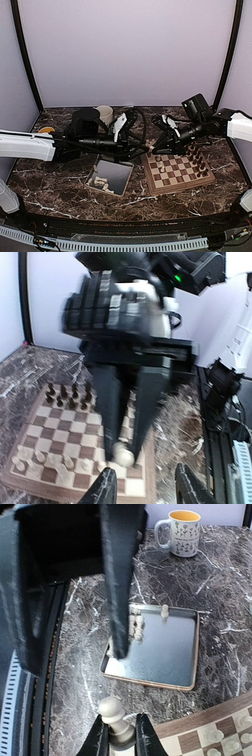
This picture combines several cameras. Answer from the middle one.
Q: What side-to-side motion aligns the claw with the board at 57,432, in centimeters? Number only. Count right as positive.
A: -17.8
Q: Along the approach vector, what's the offset from the TCP to the board at 57,432, in centimeters? Number only.
A: 19.8
